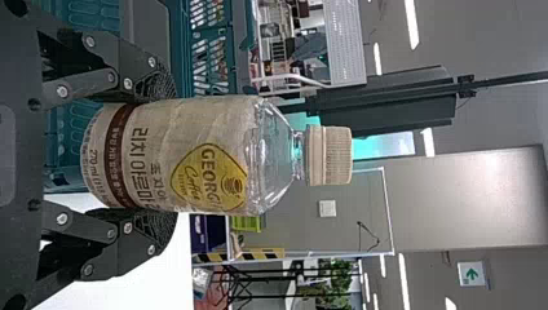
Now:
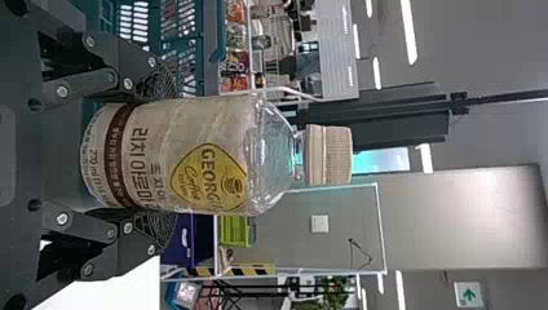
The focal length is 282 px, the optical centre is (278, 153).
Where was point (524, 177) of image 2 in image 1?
[526, 158]
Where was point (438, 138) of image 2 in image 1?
[445, 122]
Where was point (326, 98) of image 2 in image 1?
[334, 85]
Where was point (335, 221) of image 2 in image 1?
[342, 206]
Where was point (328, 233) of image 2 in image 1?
[336, 217]
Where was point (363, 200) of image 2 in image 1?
[370, 185]
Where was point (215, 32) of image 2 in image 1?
[244, 21]
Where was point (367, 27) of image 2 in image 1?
[367, 12]
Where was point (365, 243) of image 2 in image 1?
[372, 226]
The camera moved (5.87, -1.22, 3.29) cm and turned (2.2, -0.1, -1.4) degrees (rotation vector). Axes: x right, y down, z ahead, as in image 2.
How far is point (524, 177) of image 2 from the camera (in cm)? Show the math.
In image 1: (526, 158)
Lens distortion: small
Without the rotation = (526, 158) rotated by (-2.2, 0.1, 1.4) degrees = (527, 175)
Disparity in x = 527 − 524 = 3 px, too small to triangulate
Depth by eye ≈ 194.0 cm
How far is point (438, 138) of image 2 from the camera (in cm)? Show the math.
In image 1: (445, 122)
Lens distortion: small
Without the rotation = (445, 122) rotated by (-2.2, 0.1, 1.4) degrees = (446, 137)
Disparity in x = 446 − 438 = 8 px, too small to triangulate
Depth by eye ≈ 147.4 cm
